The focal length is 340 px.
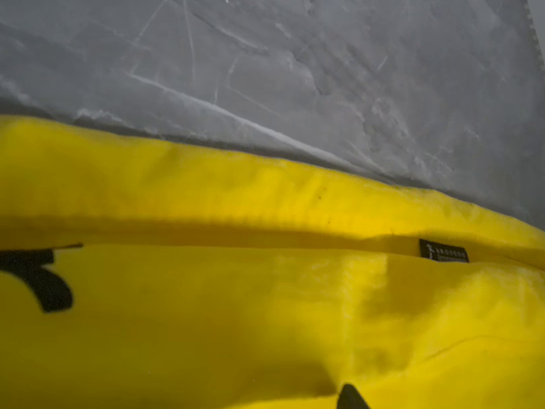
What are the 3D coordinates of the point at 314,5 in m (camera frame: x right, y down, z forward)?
(0.021, -0.095, 0.174)

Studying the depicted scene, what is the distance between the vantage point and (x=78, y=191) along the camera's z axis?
9.4cm

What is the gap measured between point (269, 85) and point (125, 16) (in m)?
0.061

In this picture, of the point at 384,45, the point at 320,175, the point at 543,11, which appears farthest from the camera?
the point at 543,11

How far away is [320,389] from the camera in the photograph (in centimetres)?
11.0

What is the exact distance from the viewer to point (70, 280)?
8.0 cm

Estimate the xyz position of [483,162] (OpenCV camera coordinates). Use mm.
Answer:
(149, -28, 243)

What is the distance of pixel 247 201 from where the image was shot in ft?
0.403

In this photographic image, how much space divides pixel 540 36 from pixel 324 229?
0.315 metres

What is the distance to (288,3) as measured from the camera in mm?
165

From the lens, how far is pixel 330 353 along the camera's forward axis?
4.44 inches

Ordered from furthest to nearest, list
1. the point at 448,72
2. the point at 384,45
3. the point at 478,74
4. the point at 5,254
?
1. the point at 478,74
2. the point at 448,72
3. the point at 384,45
4. the point at 5,254

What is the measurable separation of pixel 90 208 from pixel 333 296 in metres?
0.083

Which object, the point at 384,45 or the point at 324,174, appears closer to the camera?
the point at 324,174

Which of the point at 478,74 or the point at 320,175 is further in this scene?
the point at 478,74

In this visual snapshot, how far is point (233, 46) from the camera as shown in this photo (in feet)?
0.470

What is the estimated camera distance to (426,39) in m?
0.227

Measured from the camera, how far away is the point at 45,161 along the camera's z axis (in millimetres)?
90

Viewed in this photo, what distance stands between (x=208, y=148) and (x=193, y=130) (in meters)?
0.011

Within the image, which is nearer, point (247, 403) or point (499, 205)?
point (247, 403)

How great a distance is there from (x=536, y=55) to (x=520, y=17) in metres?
0.036

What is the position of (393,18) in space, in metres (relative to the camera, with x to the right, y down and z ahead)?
(0.073, -0.106, 0.210)

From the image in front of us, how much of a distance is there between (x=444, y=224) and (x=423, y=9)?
0.463 ft
